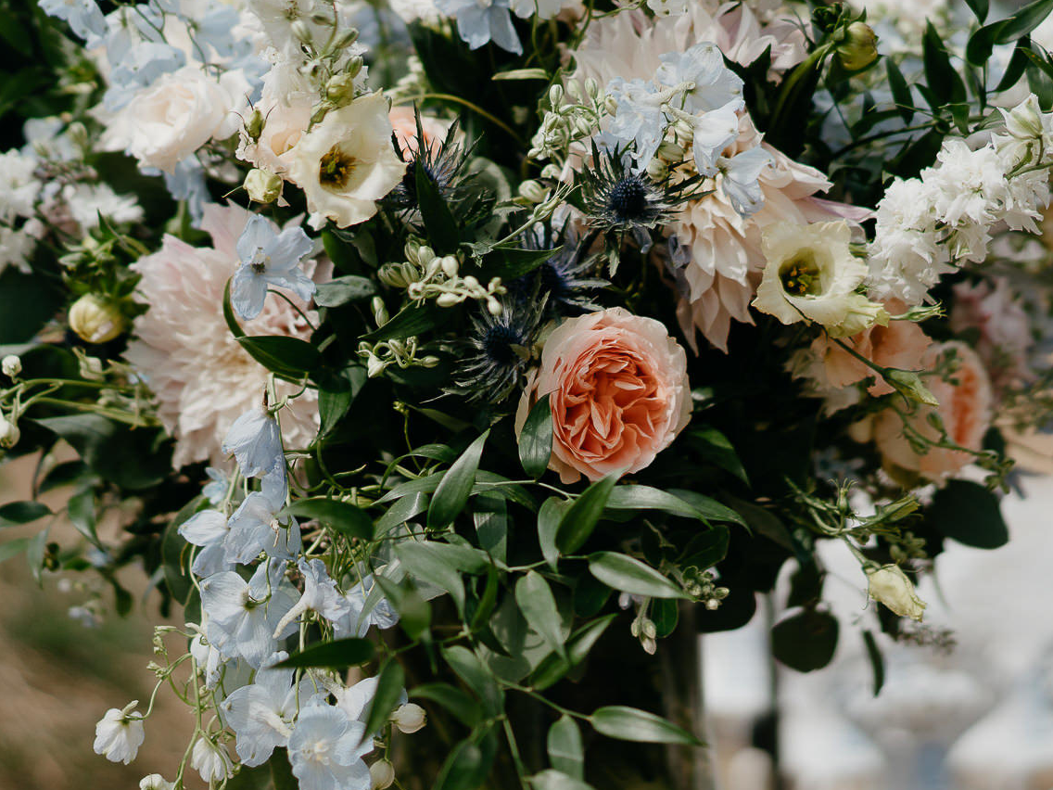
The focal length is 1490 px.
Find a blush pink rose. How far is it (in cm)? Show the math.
Pixel: (609, 392)
Edges: (577, 480), (636, 315)
Apparent size = sqrt((636 - 577)^2 + (480 - 315)^2) = 175 px
Physical size: about 7.3 cm
Depth = focal length * physical size / apparent size = 1490 * 7.3 / 175 = 62.2 cm
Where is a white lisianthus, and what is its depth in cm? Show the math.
Pixel: (180, 115)
Edges: (111, 146), (247, 84)
Apparent size = sqrt((247 - 111)^2 + (146 - 84)^2) = 149 px
Physical size: about 6.6 cm
Depth = focal length * physical size / apparent size = 1490 * 6.6 / 149 = 66.0 cm
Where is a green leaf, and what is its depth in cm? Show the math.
Pixel: (674, 503)
Edges: (609, 495), (744, 520)
Apparent size = sqrt((744 - 609)^2 + (520 - 495)^2) = 137 px
Physical size: about 5.5 cm
Depth = focal length * physical size / apparent size = 1490 * 5.5 / 137 = 59.8 cm
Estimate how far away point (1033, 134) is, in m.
0.58
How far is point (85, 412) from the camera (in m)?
0.74
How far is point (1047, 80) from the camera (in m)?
0.64
